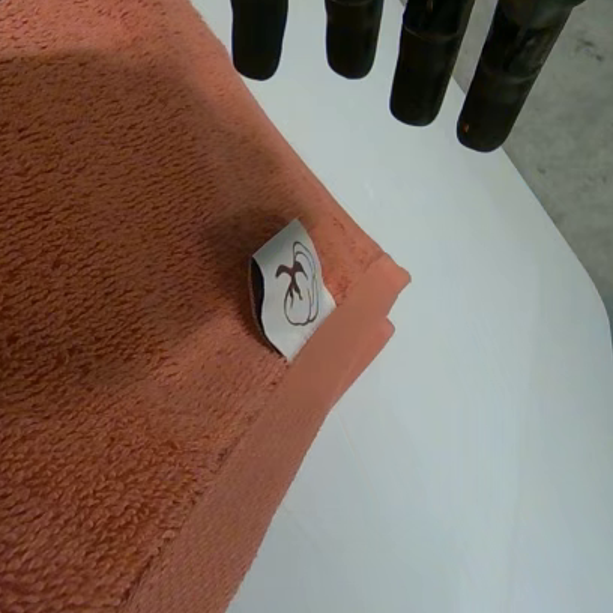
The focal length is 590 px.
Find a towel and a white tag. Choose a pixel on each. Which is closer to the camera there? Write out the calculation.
Towel: at (54, 462), depth ≈ 10.9 cm
White tag: at (292, 296), depth ≈ 18.2 cm
Depths: 10.9 < 18.2
Answer: towel
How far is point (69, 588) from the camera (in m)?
0.10
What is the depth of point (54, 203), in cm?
14.1
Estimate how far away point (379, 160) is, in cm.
32.7
